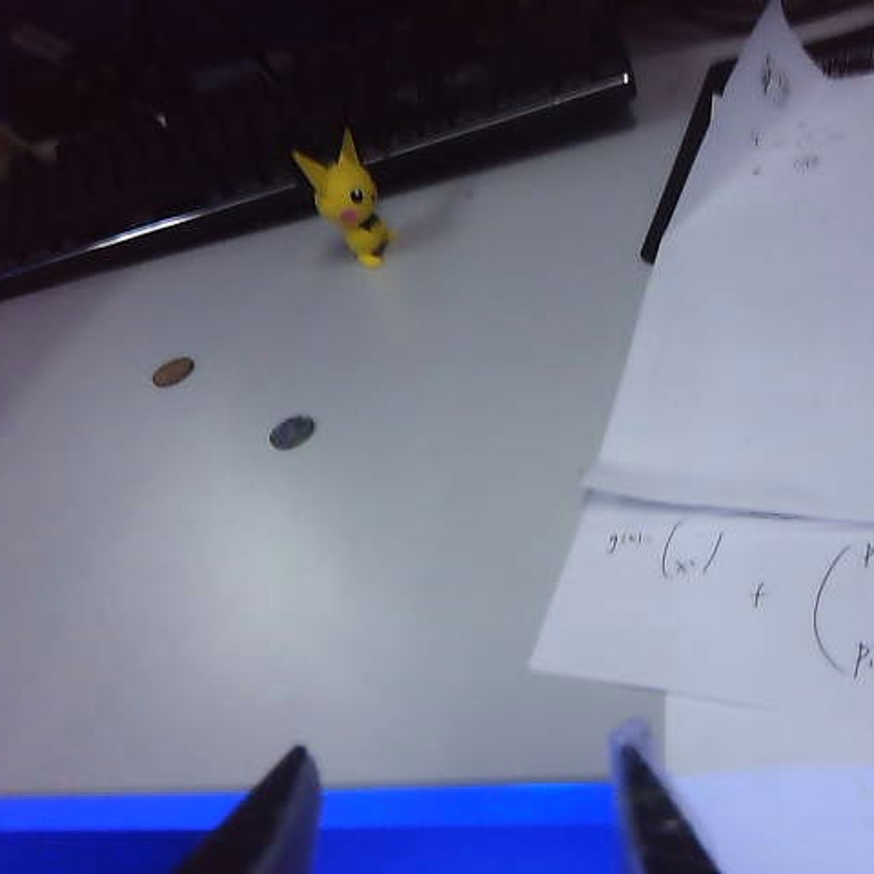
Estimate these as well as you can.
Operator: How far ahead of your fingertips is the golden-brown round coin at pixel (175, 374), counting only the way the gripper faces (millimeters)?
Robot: About 289 mm
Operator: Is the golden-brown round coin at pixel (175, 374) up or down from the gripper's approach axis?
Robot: Down
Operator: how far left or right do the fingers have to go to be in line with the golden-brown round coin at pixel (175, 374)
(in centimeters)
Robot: Left 17.3 cm
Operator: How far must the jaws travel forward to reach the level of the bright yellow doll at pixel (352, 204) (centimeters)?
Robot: About 34.1 cm
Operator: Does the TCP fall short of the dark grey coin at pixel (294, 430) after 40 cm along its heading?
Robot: No
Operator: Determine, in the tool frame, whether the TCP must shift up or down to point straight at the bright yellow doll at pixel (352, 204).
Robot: Down
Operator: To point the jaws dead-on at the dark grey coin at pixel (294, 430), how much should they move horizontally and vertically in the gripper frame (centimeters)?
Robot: Left 9.8 cm, down 9.5 cm
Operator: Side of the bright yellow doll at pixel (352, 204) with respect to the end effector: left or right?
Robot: Left
